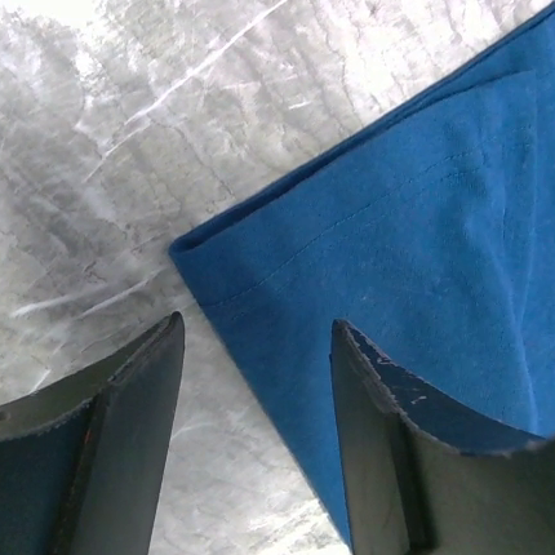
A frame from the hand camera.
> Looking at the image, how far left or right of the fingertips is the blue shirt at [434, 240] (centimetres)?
right by 6.3 cm
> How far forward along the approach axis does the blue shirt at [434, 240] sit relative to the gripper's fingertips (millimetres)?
45 mm
